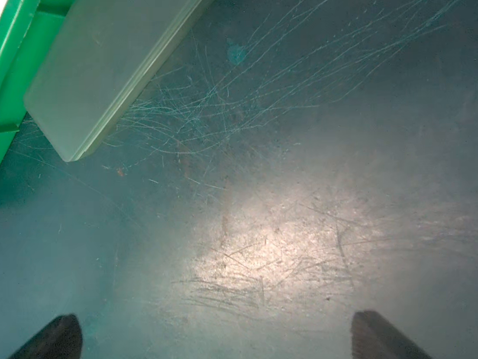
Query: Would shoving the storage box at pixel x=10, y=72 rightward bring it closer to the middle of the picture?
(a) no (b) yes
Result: b
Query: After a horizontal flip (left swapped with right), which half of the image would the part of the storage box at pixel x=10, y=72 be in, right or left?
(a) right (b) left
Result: a
